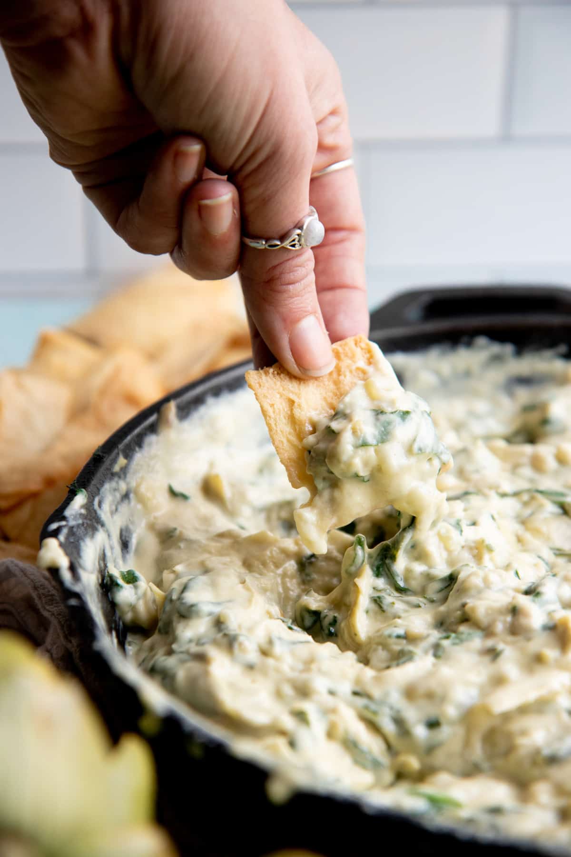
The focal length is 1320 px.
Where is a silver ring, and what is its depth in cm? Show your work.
Location: (293, 236)
Opposite edges: (248, 246), (323, 226)
Size in the image = √((323 − 248)² + (246 − 226)²) = 78 px
Real size ≈ 2.0 cm
Depth = focal length × real size / size in the image = 1320 × 2.0 / 78 = 33.8 cm
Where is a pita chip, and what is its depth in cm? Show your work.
Location: (307, 401)
Opposite edges: (273, 444), (357, 336)
Size in the image = √((357 − 273)² + (444 − 336)²) = 137 px
Real size ≈ 3.5 cm
Depth = focal length × real size / size in the image = 1320 × 3.5 / 137 = 33.7 cm
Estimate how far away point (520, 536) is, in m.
0.359
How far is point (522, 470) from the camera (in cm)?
38.9
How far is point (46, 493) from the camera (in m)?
0.405
